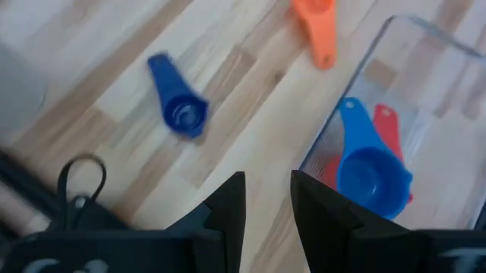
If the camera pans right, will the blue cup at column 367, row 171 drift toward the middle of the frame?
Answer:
Yes
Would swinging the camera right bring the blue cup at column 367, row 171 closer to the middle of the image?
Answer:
Yes
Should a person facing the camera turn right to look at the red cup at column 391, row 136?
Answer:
No
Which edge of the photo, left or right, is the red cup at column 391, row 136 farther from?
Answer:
Left
